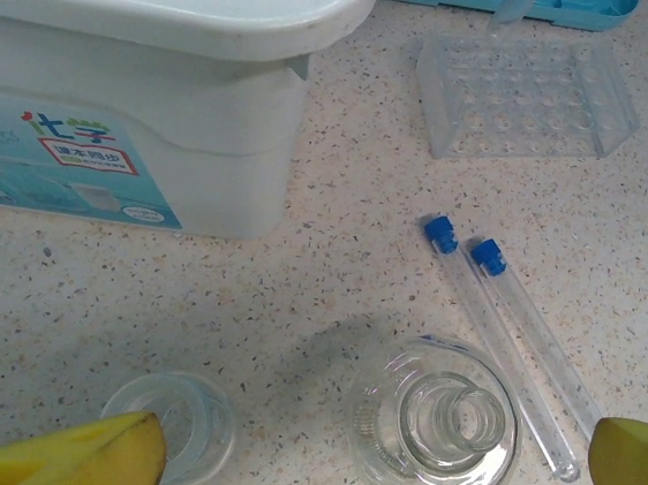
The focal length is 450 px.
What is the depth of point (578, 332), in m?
0.271
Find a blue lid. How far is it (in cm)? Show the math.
Location: (488, 254)
Endpoints: (480, 245), (499, 273)
Apparent size = √((499 − 480)² + (273 − 245)²) = 34 px
Physical size ≈ 2.0 cm
Distance = focal length × physical size / apparent size = 450 × 2.0 / 34 = 26.5 cm
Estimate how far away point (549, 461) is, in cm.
24.0
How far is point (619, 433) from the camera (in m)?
0.082
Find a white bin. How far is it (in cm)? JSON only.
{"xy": [152, 112], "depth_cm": 13.2}
